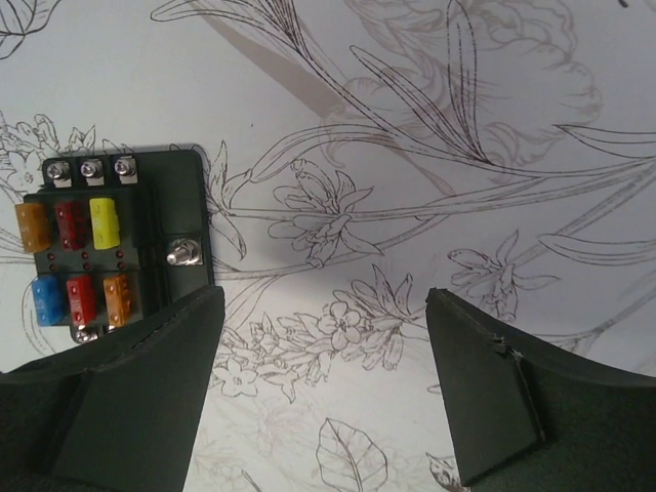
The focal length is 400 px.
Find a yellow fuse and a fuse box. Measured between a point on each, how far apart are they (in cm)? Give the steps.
Yellow fuse: pixel (104, 209), depth: about 14.9 cm
Fuse box: pixel (115, 230), depth: about 15.4 cm
Gap across the image: about 0.8 cm
Depth gap = 15.4 - 14.9 = 0.5 cm
Total distance = sqrt(gap across the image^2 + depth gap^2) = sqrt(0.8^2 + 0.5^2) = 0.9 cm
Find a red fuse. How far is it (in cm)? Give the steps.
Position in the image: (78, 286)
Edge pixels: (78, 276), (86, 323)
Size in pixels = sqrt((86 - 78)^2 + (323 - 276)^2) = 48 px
True size: about 1.9 cm
Depth = focal length * true size / size in pixels = 400 * 1.9 / 48 = 15.8 cm
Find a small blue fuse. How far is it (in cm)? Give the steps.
Position in the image: (48, 301)
Edge pixels: (44, 276), (52, 324)
Size in pixels = sqrt((52 - 44)^2 + (324 - 276)^2) = 49 px
True size: about 2.0 cm
Depth = focal length * true size / size in pixels = 400 * 2.0 / 49 = 16.3 cm
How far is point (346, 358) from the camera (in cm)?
18.3
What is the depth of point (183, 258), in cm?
17.1
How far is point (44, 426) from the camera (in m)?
0.06
